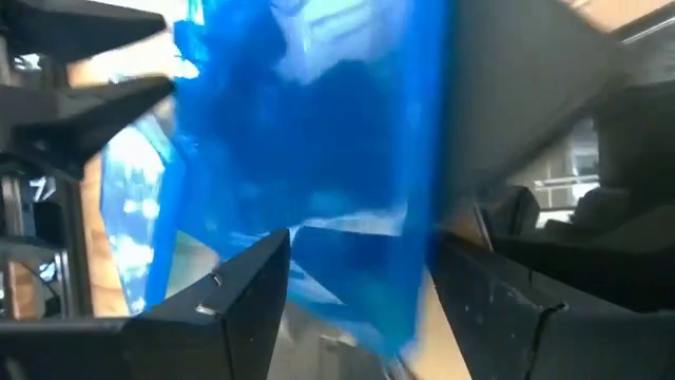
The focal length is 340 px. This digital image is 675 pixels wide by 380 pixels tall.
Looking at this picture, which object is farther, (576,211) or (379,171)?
(379,171)

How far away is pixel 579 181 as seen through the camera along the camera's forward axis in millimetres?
81

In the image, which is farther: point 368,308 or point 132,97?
point 132,97

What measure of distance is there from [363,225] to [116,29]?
15.5cm

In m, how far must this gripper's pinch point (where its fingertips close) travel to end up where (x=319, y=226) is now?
0.027

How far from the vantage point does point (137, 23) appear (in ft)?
0.542

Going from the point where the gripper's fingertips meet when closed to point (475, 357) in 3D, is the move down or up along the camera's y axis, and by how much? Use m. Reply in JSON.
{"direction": "down", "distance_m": 0.023}

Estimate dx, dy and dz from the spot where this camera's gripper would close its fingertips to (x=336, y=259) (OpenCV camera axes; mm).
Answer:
(-11, 6, 16)

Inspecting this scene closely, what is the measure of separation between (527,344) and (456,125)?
59 millimetres

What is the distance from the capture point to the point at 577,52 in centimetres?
7.9

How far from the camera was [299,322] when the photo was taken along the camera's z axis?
150mm

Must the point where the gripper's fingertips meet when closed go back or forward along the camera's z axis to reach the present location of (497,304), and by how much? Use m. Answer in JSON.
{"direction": "back", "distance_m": 0.033}

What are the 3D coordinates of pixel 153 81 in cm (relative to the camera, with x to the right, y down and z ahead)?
(-8.8, -5.2, 16.3)

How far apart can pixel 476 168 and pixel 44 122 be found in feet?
0.556

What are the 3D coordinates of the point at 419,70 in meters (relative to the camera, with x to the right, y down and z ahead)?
(0.024, -0.036, 0.101)

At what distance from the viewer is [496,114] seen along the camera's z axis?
9.2cm

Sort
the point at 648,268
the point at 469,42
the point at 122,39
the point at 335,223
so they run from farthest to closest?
the point at 122,39 → the point at 335,223 → the point at 469,42 → the point at 648,268

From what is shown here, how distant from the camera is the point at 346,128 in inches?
4.70

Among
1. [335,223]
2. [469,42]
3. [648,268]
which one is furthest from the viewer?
[335,223]

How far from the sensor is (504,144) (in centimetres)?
9.1

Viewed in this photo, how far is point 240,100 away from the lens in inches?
6.05

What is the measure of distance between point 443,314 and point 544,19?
0.085 meters

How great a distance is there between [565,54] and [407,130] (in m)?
0.043

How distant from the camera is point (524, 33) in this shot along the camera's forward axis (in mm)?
86

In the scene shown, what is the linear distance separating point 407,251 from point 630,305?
54mm

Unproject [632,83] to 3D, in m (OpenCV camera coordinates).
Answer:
(0.064, -0.023, 0.073)
